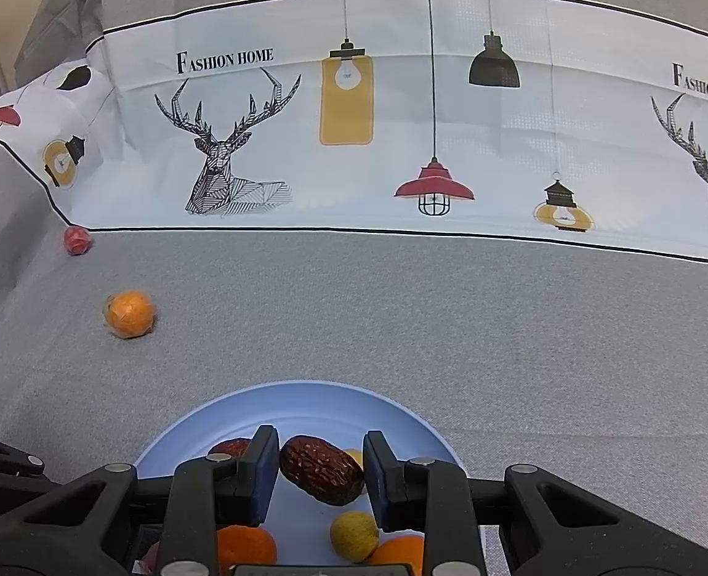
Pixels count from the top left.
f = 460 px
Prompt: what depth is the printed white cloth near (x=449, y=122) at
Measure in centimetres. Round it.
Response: Close to 48 centimetres.

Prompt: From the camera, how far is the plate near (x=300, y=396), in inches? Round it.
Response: Approximately 11 inches.

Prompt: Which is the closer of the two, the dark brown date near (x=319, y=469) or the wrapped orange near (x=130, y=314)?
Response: Pretty sure it's the dark brown date.

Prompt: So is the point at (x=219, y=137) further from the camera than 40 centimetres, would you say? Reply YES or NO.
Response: YES.

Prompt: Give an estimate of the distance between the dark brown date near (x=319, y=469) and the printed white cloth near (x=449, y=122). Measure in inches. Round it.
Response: That's roughly 17 inches.

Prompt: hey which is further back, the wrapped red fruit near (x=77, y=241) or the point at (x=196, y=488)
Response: The more distant is the wrapped red fruit near (x=77, y=241).

